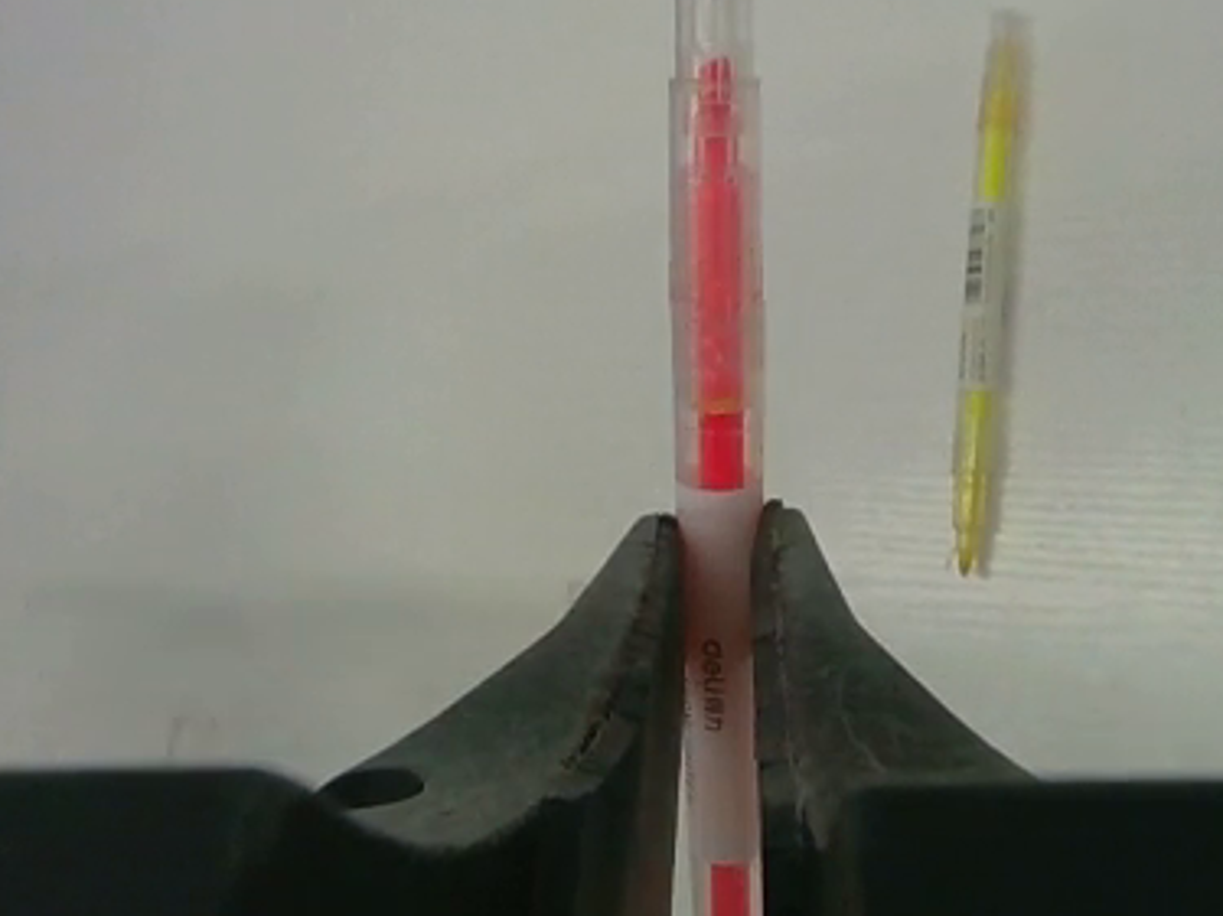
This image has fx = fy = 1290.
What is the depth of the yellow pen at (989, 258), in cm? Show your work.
Physical size ≈ 14.5 cm
Opposite edges: (966, 572), (1008, 13)
Apparent size = √((1008 - 966)² + (572 - 13)²) = 561 px
Distance = focal length · physical size / apparent size = 1290 · 14.5 / 561 = 33.3 cm
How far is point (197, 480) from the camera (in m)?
0.495
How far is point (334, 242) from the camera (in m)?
0.474
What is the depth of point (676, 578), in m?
0.122
